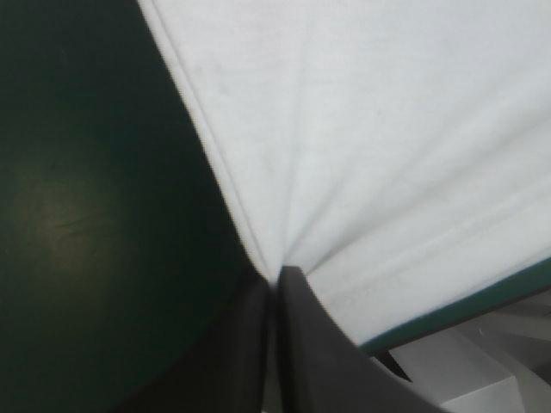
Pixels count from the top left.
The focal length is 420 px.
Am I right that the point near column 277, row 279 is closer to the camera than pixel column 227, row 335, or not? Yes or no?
No
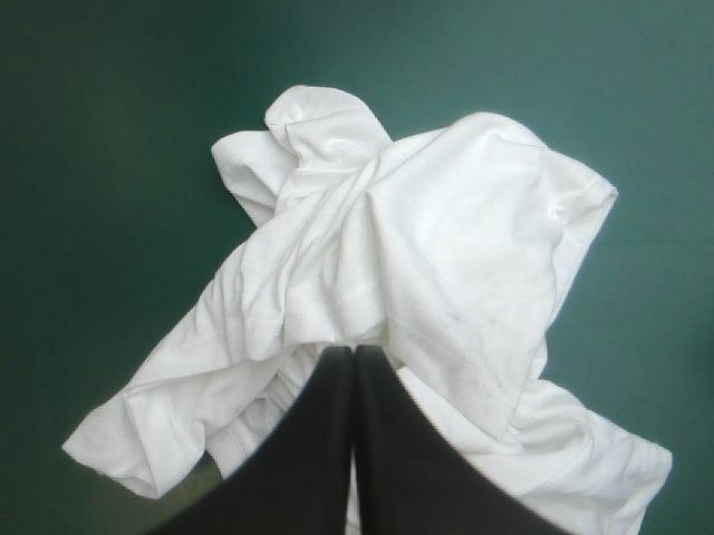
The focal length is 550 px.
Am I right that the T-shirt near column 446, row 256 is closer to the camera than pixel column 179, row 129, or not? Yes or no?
Yes
